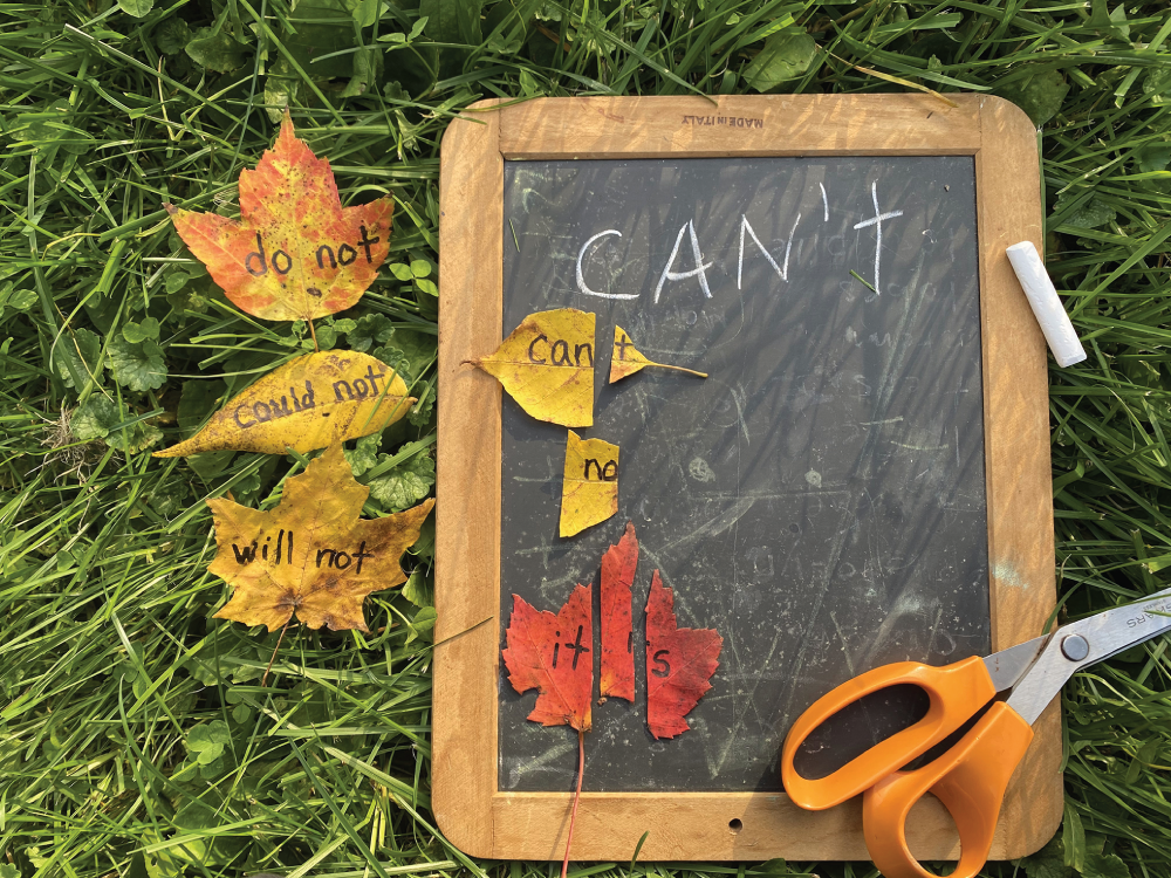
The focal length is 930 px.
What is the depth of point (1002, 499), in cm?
34.4
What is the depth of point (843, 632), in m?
0.344
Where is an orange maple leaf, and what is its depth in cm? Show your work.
Position in the image: (310, 549)
Edges: (217, 575), (430, 512)
Apparent size = √((430 − 217)² + (575 − 512)²) = 222 px
True size ≈ 8.3 cm
Distance = focal length × true size ÷ apparent size = 930 × 8.3 ÷ 222 = 34.8 cm
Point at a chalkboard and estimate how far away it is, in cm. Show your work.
Position in the image: (748, 458)
Edges: (672, 856), (801, 101)
Apparent size = √((801 − 672)² + (856 − 101)²) = 766 px
True size ≈ 28.5 cm
Distance = focal length × true size ÷ apparent size = 930 × 28.5 ÷ 766 = 34.6 cm
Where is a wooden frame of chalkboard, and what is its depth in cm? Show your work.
Position in the image: (479, 464)
Edges: (625, 856), (801, 95)
Apparent size = √((801 − 625)² + (856 − 95)²) = 781 px
True size ≈ 29.1 cm
Distance = focal length × true size ÷ apparent size = 930 × 29.1 ÷ 781 = 34.7 cm
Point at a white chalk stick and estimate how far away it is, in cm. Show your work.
Position in the image: (1046, 304)
Edges: (1017, 244), (1073, 363)
Apparent size = √((1073 − 1017)² + (363 − 244)²) = 132 px
True size ≈ 4.8 cm
Distance = focal length × true size ÷ apparent size = 930 × 4.8 ÷ 132 = 33.8 cm
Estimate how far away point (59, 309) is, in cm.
36.9
